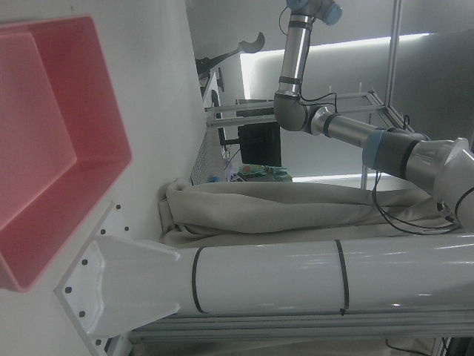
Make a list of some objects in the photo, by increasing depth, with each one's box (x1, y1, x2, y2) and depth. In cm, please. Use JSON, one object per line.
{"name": "pink plastic bin", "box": [0, 17, 131, 291], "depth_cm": 57.7}
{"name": "beige cloth", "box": [158, 180, 445, 247], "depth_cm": 97.7}

